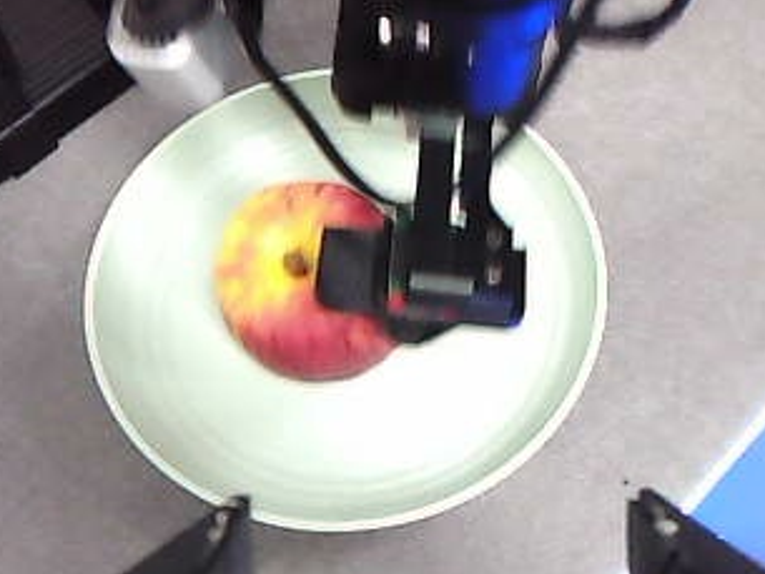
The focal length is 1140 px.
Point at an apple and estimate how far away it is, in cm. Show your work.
Pixel: (264, 274)
Edge pixels: (293, 183), (309, 380)
Apparent size = sqrt((309 - 293)^2 + (380 - 183)^2) = 198 px
Real size: about 7.0 cm
Distance = focal length * real size / apparent size = 1140 * 7.0 / 198 = 40.3 cm
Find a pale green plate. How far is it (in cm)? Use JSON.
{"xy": [392, 444], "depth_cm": 43.0}
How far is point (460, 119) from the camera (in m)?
0.308
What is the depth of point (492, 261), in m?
0.351
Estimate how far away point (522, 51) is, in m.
0.285
